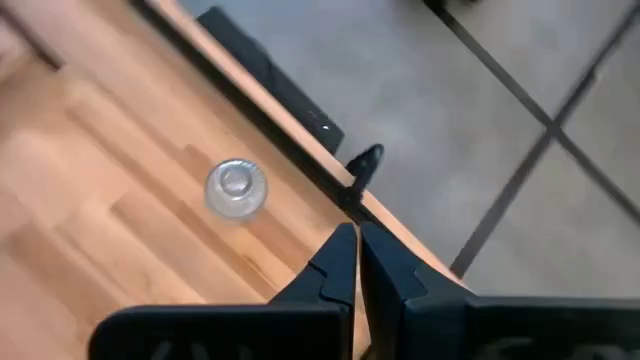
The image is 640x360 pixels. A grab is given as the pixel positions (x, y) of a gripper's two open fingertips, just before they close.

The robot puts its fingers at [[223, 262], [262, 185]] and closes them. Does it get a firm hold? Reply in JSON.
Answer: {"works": false, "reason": "finger_hits_object"}

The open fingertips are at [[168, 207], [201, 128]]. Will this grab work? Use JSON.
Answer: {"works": false, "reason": "misses"}

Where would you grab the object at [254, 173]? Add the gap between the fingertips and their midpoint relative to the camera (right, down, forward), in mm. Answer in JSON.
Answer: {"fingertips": [[199, 194], [276, 187]], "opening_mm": 69, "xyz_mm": [-81, 9, 302]}

